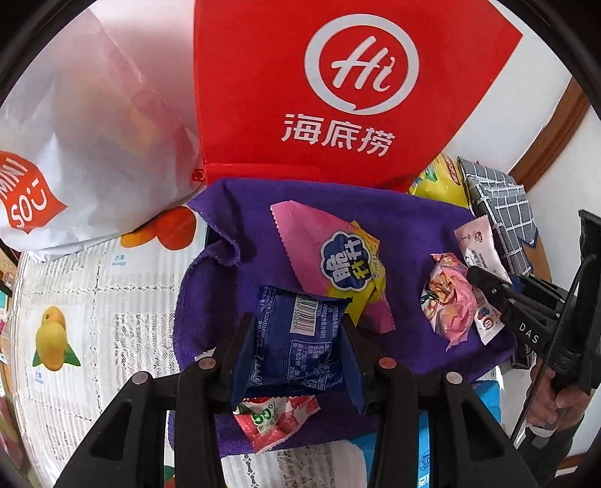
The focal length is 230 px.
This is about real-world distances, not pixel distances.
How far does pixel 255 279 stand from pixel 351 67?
0.585 ft

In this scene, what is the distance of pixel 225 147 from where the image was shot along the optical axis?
16.6 cm

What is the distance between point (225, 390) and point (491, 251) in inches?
8.76

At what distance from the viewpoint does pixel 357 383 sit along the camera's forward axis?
2.78 inches

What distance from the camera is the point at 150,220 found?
19.5 cm

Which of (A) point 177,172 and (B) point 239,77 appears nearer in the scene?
(B) point 239,77

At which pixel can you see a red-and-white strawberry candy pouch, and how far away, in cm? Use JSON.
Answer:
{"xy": [274, 417], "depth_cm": 11.2}

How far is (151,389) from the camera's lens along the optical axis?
0.06m

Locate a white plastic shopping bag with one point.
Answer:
(75,131)

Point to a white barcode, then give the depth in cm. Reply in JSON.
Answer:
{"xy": [304, 317], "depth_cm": 11.3}

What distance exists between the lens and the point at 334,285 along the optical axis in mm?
143

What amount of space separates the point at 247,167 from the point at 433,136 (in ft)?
0.57

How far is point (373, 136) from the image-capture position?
6.58 inches

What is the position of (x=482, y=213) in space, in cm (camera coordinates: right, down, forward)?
(26.8, -6.8, 24.7)

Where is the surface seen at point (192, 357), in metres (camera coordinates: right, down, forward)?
(-0.060, 0.056, 0.116)

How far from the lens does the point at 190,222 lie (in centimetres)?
20.5

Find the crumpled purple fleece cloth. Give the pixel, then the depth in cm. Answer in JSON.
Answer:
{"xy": [244, 210], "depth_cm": 20.3}

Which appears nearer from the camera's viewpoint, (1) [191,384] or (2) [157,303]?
(1) [191,384]

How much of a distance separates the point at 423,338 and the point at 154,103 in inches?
12.64

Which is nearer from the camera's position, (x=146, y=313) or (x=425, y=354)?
(x=146, y=313)

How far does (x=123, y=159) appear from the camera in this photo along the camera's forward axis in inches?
4.76
